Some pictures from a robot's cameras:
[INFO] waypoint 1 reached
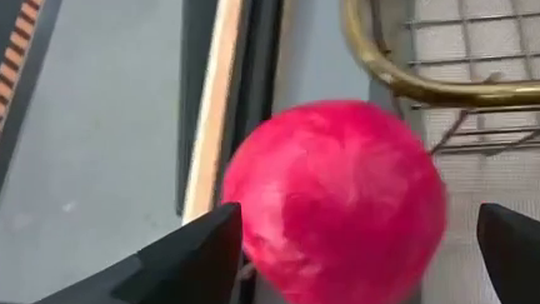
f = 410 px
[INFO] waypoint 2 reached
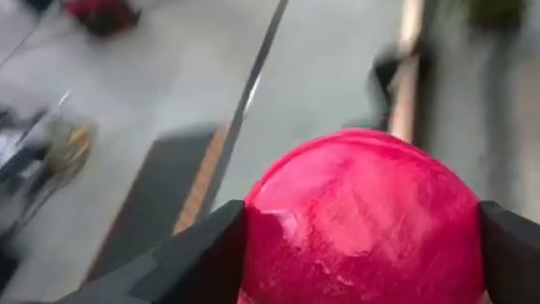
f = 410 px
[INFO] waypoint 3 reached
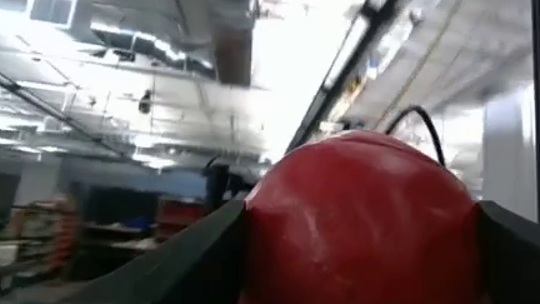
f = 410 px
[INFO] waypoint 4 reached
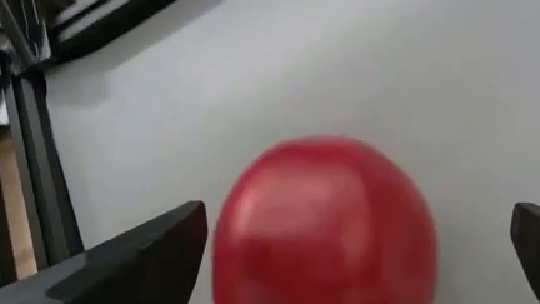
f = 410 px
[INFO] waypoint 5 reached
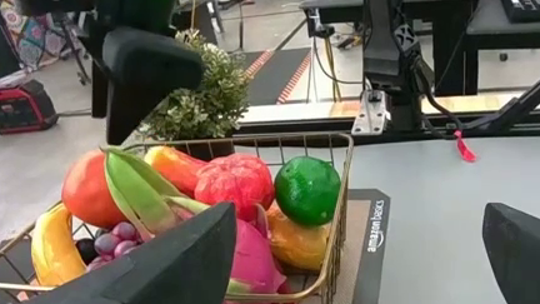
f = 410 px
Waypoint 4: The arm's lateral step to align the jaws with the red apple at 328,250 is 1 cm left.
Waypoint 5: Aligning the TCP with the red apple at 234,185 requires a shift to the left.
